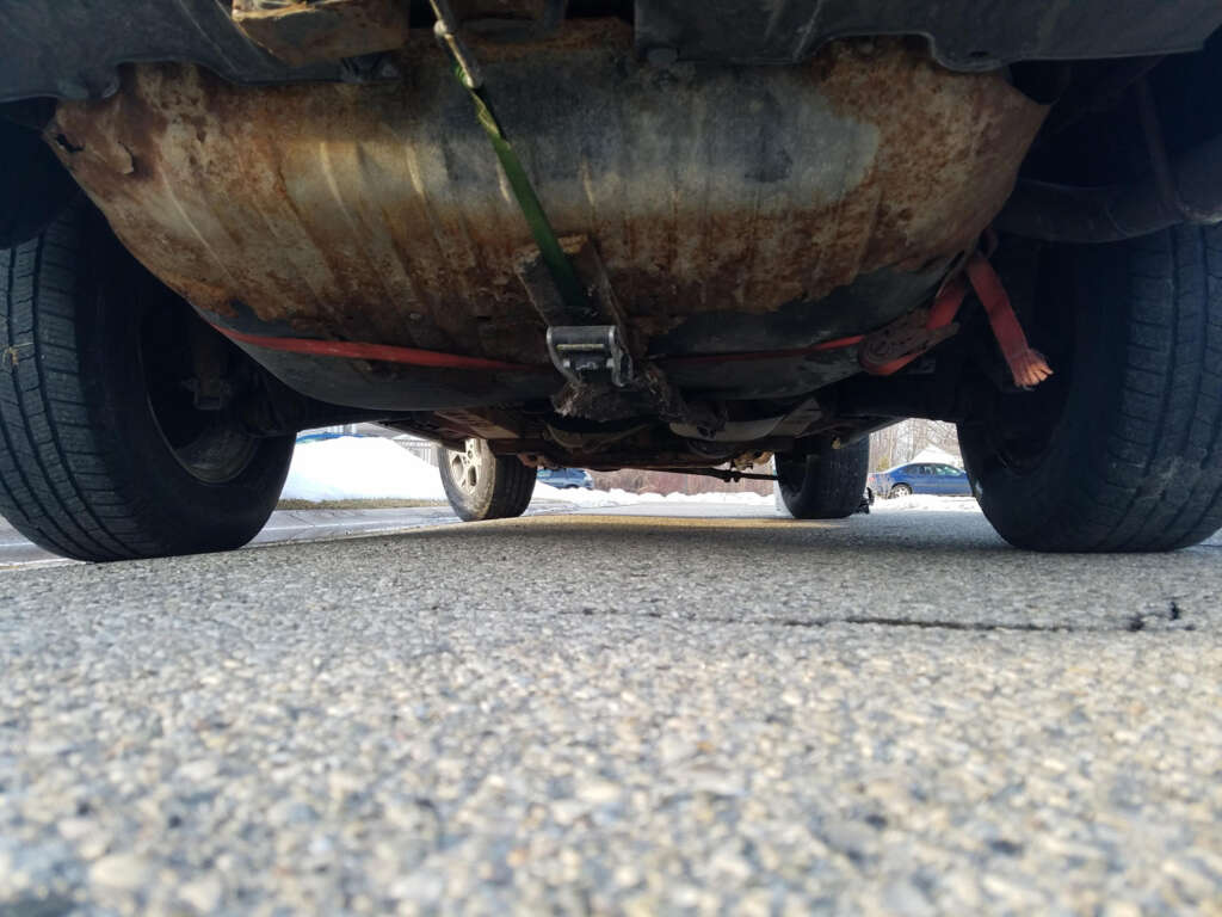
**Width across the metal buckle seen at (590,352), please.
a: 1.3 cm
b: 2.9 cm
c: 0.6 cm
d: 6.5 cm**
d

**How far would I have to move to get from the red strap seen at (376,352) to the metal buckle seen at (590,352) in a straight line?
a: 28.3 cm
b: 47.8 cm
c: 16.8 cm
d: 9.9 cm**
a

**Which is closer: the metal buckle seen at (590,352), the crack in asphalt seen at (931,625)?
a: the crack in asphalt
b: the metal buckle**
a

